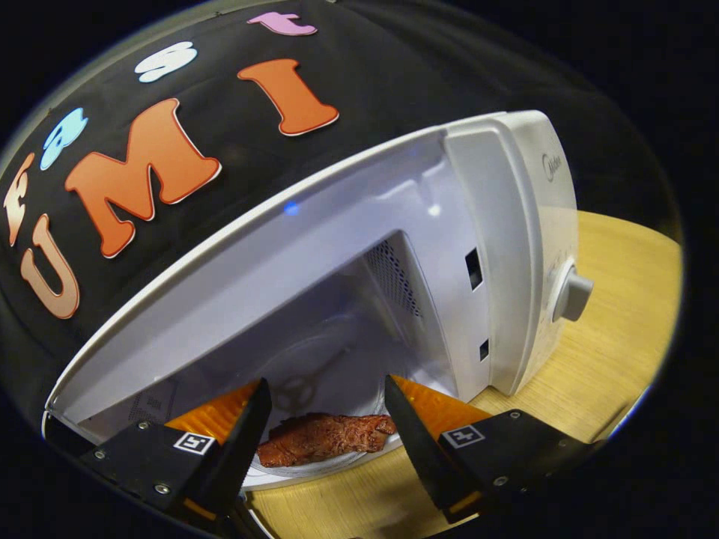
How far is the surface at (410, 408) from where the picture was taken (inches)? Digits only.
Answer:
3.9
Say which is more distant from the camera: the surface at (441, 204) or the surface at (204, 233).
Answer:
surface at (204, 233)
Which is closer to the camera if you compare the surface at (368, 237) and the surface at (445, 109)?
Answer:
surface at (368, 237)
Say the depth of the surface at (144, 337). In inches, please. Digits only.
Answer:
2.0
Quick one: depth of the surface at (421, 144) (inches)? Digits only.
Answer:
3.0
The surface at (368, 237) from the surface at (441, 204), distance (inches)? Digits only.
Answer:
1.4
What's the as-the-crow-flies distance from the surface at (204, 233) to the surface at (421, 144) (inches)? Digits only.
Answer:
19.9
